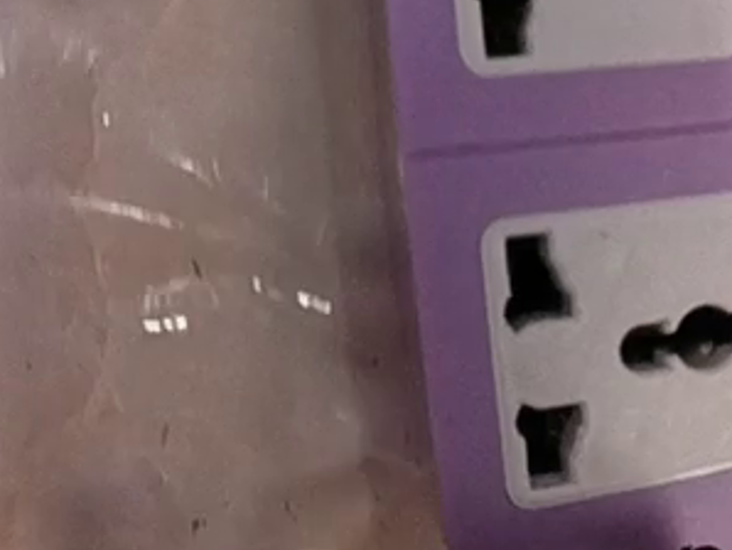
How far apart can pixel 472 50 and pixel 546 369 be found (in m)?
0.04

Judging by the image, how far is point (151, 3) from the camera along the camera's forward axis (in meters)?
0.12

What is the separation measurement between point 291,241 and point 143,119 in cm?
2.8

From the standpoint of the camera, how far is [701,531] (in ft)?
0.32

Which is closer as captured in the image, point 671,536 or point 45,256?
point 671,536

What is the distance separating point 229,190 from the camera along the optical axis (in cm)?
12.3

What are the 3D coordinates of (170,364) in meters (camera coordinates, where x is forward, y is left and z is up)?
(0.126, 0.029, -0.013)

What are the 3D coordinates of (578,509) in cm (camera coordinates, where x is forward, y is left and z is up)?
(9.7, -2.4, -2.8)

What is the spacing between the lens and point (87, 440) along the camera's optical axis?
0.417 feet

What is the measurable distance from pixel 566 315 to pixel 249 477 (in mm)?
59

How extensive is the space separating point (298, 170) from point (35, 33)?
45mm

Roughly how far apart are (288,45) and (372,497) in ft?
0.22

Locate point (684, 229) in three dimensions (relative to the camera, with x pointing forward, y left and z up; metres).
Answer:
(0.092, -0.035, 0.005)

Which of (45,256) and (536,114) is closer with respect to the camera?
(536,114)

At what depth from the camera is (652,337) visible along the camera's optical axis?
0.314 ft

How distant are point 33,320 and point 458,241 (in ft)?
0.23

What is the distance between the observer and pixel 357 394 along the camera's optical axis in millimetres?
127

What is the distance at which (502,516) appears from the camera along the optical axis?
0.318 ft

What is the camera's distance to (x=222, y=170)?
0.12 metres

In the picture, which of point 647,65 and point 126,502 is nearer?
point 647,65

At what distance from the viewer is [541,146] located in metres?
0.09
